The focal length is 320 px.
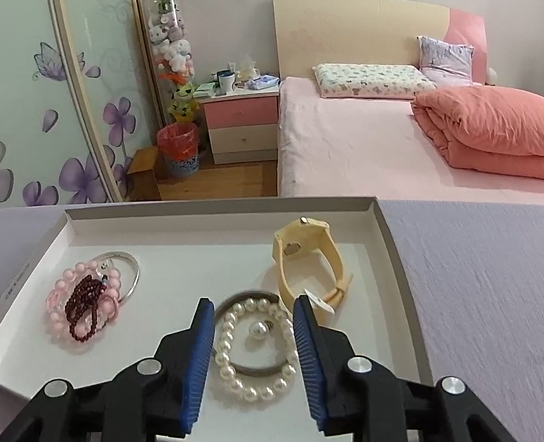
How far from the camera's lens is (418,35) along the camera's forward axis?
163.3 cm

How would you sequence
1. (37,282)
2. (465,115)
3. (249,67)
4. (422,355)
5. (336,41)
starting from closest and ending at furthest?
(422,355) < (37,282) < (465,115) < (336,41) < (249,67)

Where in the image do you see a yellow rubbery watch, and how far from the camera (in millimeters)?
(308, 268), 252 millimeters

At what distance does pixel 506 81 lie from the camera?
5.780 ft

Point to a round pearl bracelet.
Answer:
(250, 355)

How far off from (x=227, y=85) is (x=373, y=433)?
1934 millimetres

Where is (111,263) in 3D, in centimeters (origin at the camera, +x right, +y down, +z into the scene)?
(-14.4, 3.8, 25.7)

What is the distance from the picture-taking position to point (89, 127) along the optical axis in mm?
1287

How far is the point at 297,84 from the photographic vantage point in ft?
5.728

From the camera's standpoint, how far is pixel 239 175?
1.857 meters

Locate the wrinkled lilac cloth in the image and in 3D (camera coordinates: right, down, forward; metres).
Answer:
(511, 330), at (0.188, 0.083, 0.182)

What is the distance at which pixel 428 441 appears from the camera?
5.8 centimetres

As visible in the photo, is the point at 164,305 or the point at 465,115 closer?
the point at 164,305

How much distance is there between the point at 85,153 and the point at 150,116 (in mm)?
789

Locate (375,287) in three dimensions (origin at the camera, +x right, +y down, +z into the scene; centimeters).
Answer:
(8.0, 5.1, 23.1)

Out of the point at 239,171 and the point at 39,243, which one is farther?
the point at 239,171

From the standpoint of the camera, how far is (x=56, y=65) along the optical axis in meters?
1.017

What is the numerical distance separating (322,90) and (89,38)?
1249 millimetres

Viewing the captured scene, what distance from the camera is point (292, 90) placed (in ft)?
5.452

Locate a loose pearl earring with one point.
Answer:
[259, 330]

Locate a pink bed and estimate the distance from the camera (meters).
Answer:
[357,146], 1.103 meters

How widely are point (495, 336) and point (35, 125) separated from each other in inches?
55.65
